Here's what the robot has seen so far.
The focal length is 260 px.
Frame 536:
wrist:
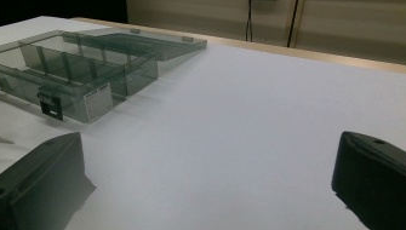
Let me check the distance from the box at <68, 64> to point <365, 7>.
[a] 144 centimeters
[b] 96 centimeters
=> [a] 144 centimeters
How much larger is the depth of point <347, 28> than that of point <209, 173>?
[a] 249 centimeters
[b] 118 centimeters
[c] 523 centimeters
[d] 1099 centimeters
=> [b] 118 centimeters
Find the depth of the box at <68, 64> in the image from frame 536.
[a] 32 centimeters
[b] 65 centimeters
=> [a] 32 centimeters
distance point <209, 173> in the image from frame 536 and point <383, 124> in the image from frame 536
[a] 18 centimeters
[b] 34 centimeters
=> [a] 18 centimeters
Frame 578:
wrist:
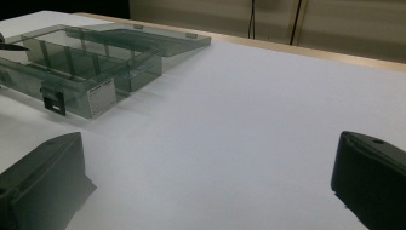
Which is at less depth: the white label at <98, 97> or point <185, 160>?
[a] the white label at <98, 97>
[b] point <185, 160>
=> [b] point <185, 160>
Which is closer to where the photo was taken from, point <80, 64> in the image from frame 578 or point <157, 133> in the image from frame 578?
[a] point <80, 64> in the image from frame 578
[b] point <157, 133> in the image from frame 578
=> [b] point <157, 133> in the image from frame 578
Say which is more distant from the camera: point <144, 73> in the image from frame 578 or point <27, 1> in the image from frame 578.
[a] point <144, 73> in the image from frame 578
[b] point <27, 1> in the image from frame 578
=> [b] point <27, 1> in the image from frame 578
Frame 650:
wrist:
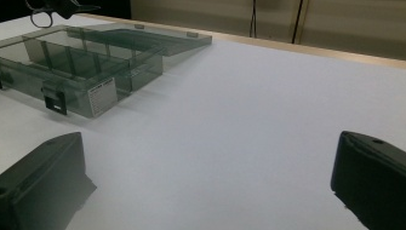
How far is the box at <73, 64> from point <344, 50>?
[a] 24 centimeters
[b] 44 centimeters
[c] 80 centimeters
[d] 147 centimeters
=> [d] 147 centimeters
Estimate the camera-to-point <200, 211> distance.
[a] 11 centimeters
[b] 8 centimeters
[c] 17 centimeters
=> [c] 17 centimeters
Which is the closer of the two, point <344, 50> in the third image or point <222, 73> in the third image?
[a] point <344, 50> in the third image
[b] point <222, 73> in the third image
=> [b] point <222, 73> in the third image
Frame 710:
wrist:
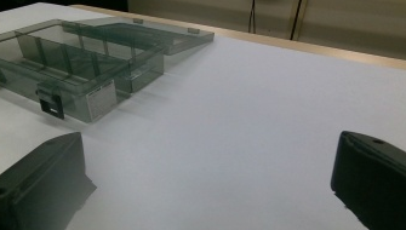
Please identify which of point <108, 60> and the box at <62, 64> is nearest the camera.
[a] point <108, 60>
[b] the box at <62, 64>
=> [a] point <108, 60>
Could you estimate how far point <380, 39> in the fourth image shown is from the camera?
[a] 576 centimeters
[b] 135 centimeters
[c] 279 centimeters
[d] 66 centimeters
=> [b] 135 centimeters
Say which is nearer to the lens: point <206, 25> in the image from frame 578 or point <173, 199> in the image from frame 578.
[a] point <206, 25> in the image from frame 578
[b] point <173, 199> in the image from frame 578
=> [b] point <173, 199> in the image from frame 578
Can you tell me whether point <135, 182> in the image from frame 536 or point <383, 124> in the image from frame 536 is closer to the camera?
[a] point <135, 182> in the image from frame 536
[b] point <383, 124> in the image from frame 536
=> [a] point <135, 182> in the image from frame 536
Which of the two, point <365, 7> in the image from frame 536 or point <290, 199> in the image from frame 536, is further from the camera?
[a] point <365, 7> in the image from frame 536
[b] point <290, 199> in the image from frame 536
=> [a] point <365, 7> in the image from frame 536
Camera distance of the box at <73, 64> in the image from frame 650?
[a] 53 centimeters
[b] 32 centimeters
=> [b] 32 centimeters
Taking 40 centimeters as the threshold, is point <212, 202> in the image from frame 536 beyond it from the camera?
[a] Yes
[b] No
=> [b] No
